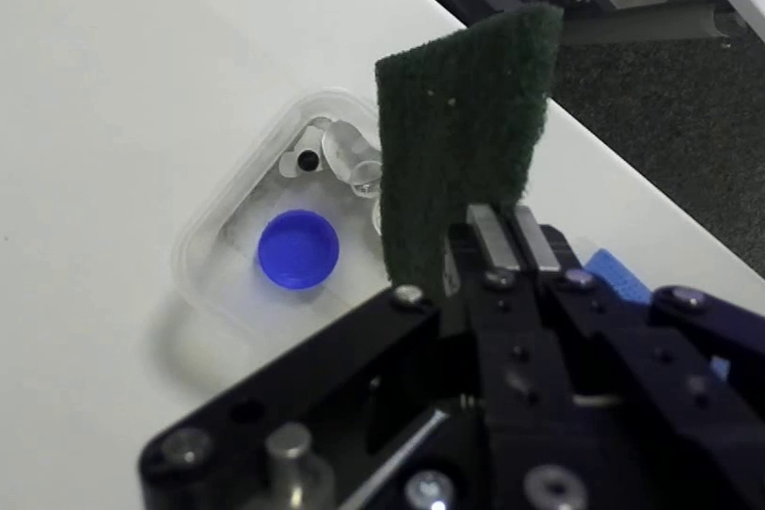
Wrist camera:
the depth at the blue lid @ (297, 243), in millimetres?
334 millimetres.
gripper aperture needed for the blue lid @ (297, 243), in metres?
0.038 metres.
